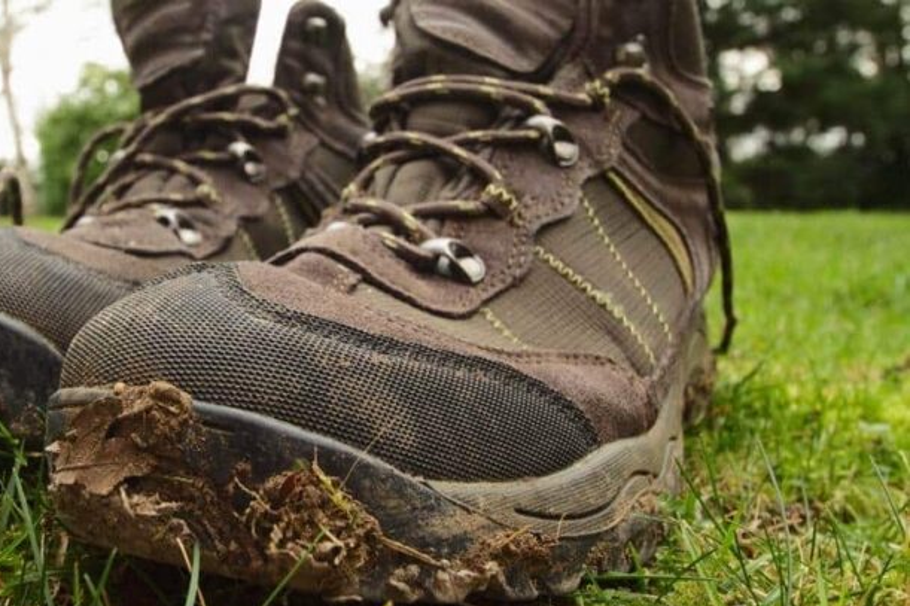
What distance is the rubber outsole @ 352,502 from the camera at?
=> It's about 0.364 m away.
